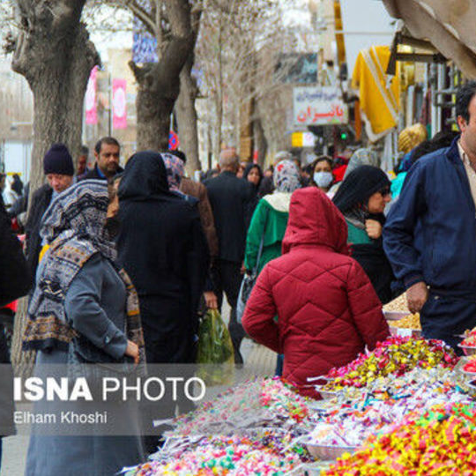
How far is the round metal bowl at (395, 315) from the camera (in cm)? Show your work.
Endpoints: (383, 315), (411, 315)
Real size ≈ 19.3 cm
Size in the image = 411 - 383 = 28 px
Focal length ≈ 1230 px
Depth = focal length · real size / size in the image = 1230 · 19.3 / 28 = 847.8 cm
